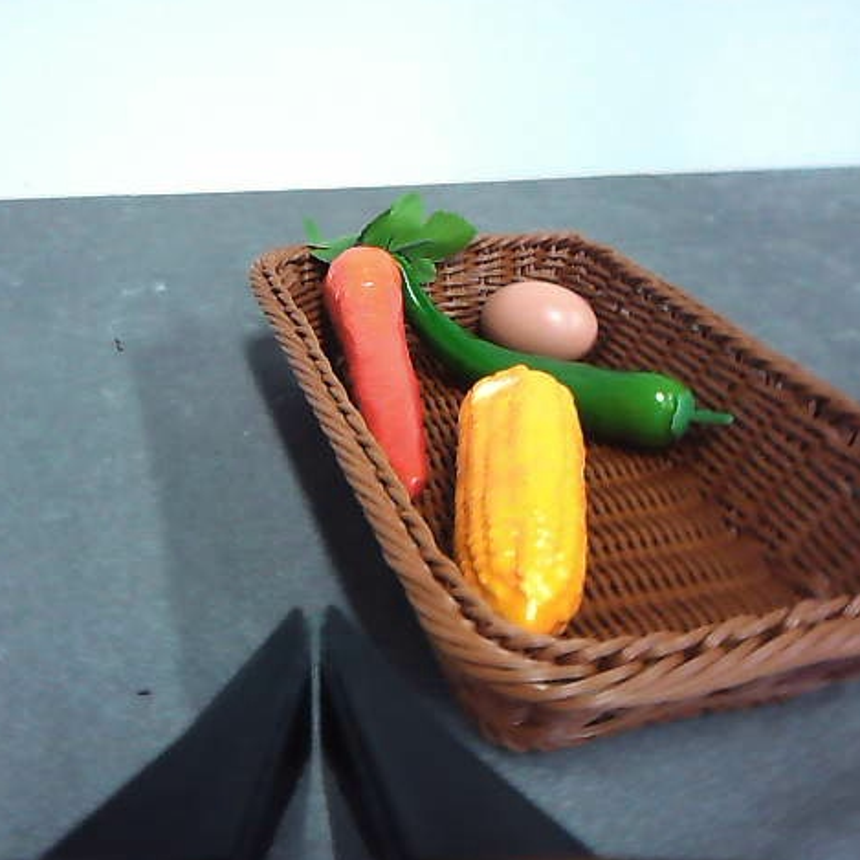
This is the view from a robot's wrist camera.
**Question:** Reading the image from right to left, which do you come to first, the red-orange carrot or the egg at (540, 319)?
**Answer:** The egg

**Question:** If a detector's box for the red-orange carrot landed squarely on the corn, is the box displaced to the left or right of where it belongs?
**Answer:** Right

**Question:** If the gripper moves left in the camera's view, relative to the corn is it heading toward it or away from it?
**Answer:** Away from it

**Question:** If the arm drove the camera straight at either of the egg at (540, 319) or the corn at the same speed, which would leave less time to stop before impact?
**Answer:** The corn

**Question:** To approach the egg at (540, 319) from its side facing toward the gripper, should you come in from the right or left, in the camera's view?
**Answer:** Left

